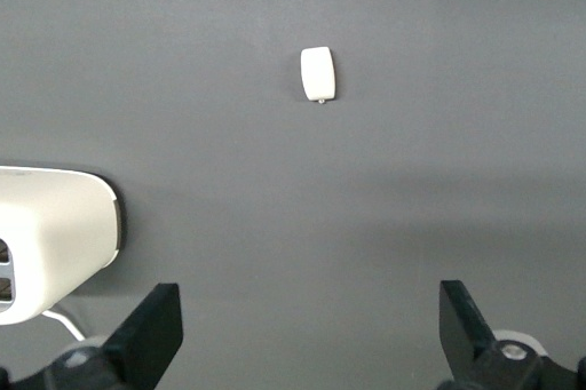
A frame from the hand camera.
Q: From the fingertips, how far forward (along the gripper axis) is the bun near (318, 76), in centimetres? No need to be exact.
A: 38 centimetres along the approach axis.
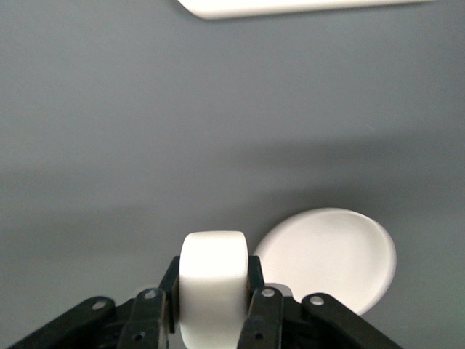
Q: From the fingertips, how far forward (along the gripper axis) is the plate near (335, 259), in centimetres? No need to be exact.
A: 25 centimetres along the approach axis.
